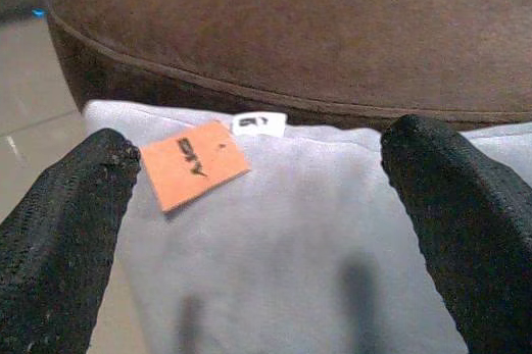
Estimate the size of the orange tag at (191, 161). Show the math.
Real size ≈ 5.0 cm
Endpoints: (151, 181), (233, 142)
Size in pixels = √((233 − 151)² + (181 − 142)²) = 91 px
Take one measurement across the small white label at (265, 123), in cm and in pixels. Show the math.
Real size ≈ 3.2 cm
Endpoints: (232, 122), (285, 125)
Size in pixels = √((285 − 232)² + (125 − 122)²) = 53 px
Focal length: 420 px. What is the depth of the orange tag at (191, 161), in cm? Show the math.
Distance = focal length × real size / size in pixels = 420 × 5.0 / 91 = 23.1 cm
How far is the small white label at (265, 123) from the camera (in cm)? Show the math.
Distance = focal length × real size / size in pixels = 420 × 3.2 / 53 = 25.4 cm
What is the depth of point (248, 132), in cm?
23.9
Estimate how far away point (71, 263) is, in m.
0.069
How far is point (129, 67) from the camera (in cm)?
31.9
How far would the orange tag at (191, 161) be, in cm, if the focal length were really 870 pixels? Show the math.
Distance = focal length × real size / size in pixels = 870 × 5.0 / 91 = 47.8 cm
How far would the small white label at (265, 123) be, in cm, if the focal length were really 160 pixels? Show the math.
Distance = focal length × real size / size in pixels = 160 × 3.2 / 53 = 9.7 cm
